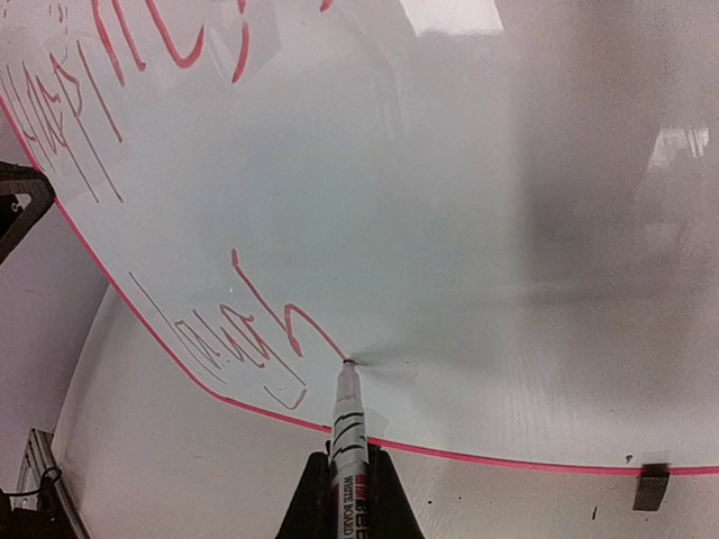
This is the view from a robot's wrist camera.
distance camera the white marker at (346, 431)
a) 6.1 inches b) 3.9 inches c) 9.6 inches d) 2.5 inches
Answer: b
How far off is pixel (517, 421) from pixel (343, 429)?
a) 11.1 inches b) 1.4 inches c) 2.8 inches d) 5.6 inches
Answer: c
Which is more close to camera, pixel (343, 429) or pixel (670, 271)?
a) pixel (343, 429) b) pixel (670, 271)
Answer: b
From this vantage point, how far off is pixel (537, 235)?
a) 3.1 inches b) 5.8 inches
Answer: a
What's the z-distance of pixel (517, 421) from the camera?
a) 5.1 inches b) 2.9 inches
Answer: a
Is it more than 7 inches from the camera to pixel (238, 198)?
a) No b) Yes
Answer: a
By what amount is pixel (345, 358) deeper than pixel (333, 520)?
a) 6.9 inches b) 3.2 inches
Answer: b
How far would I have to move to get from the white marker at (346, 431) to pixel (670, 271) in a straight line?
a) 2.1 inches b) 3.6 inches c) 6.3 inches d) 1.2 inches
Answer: b
